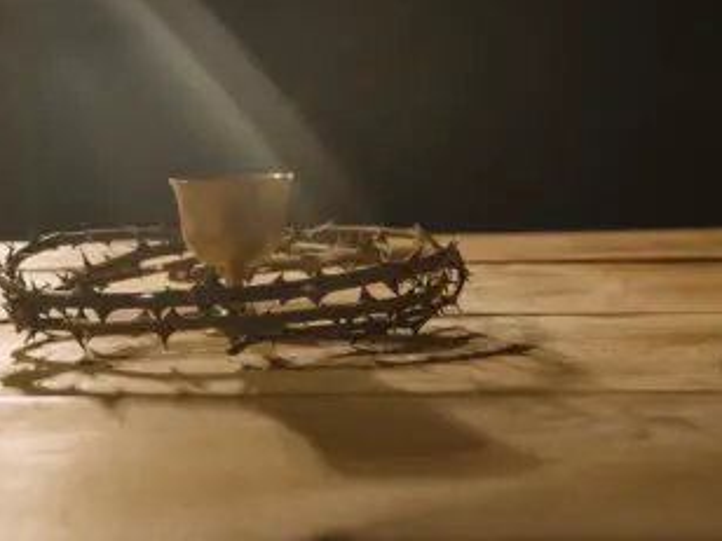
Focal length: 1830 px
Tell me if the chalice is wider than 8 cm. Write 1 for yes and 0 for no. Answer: 0
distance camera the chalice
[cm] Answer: 90.1 cm
